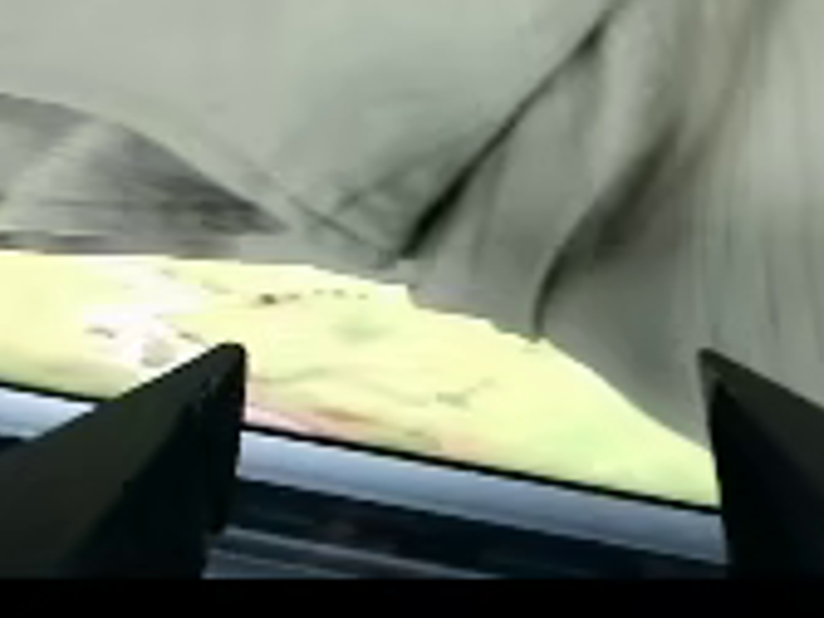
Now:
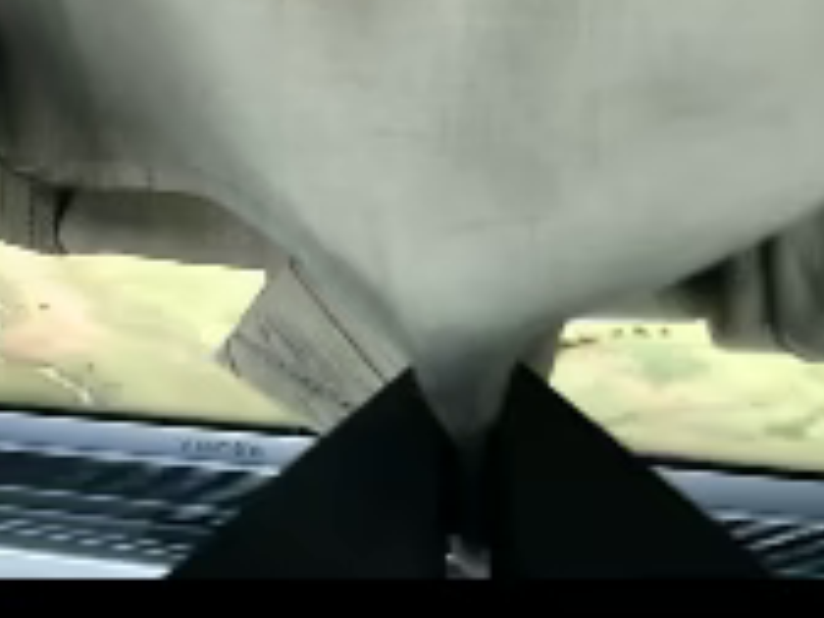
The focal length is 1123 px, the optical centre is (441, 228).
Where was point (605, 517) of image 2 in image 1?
on the gripper
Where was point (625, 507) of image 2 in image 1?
on the gripper
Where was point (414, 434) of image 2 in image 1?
on the gripper
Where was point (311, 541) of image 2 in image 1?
on the gripper
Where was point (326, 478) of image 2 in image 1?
on the gripper
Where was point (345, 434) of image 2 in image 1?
on the gripper
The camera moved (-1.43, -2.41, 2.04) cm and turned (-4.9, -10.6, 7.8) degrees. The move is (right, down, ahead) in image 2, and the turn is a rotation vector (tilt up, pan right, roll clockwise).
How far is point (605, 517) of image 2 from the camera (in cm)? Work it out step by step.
Same point in image 1: it moves with the camera, so can't triangulate
Depth by eye ≈ 11.0 cm
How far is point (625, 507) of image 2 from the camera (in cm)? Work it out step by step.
Same point in image 1: it moves with the camera, so can't triangulate
Depth by eye ≈ 11.2 cm
